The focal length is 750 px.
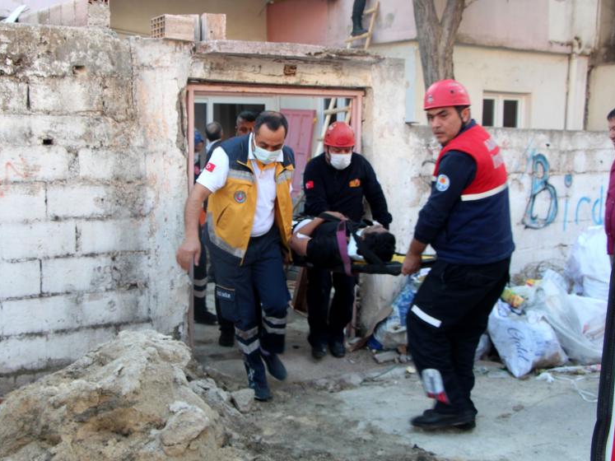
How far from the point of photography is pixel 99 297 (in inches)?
197

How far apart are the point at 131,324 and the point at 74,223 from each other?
81 cm

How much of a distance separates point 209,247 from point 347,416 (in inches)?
56.1

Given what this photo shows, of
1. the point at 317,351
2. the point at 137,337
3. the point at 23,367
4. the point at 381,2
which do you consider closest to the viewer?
the point at 137,337

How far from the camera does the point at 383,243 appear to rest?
497 centimetres

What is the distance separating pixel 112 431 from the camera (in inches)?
136

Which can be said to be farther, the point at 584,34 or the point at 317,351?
the point at 584,34

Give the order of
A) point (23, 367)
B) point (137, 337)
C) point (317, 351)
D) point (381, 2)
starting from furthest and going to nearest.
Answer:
point (381, 2)
point (317, 351)
point (23, 367)
point (137, 337)

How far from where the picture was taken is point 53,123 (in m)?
4.72

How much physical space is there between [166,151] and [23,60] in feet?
3.50

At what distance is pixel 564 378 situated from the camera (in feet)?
18.3

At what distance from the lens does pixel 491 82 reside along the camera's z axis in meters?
11.8

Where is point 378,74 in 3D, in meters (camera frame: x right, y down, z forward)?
(0.57, -1.26, 6.07)

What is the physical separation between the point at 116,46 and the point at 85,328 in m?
1.86

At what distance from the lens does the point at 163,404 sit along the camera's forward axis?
356 cm

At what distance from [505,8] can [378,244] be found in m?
8.09

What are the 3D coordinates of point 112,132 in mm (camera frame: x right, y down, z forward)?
(-1277, -644, 4908)

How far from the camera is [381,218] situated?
5.87m

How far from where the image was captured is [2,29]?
177 inches

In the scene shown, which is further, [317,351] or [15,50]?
[317,351]

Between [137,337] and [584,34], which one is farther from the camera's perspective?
[584,34]

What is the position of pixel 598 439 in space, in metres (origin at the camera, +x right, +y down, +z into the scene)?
(1.02, 0.73, 2.64)

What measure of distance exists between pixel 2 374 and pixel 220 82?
244 centimetres
